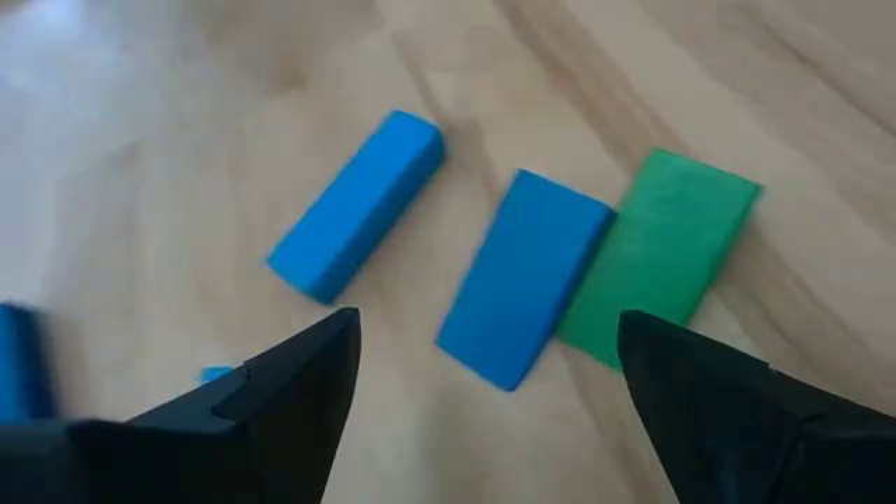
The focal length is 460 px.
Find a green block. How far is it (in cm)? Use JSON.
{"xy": [686, 205], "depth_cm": 12.2}
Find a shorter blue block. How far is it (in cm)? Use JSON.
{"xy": [25, 389], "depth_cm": 16.5}
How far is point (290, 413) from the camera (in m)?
0.071
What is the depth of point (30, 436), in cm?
3.6
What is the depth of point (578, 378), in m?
0.129
